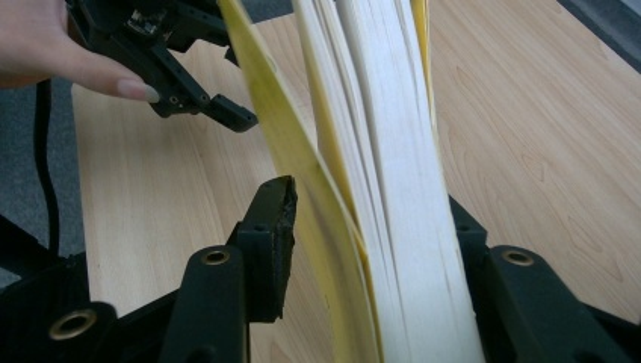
is the surface at (297, 285) more distant from the lens than the book located at (386, 152) yes
does the surface at (396, 313) sit further than 10 cm away from the lens no
How far back from the lens is the surface at (434, 218) (centimeters)? about 6.9 cm
Out of the surface at (608, 254) and the surface at (188, 18), which one is the farther away? the surface at (608, 254)
From the camera, how far is the surface at (105, 133) (centimeters)? about 33.9 cm
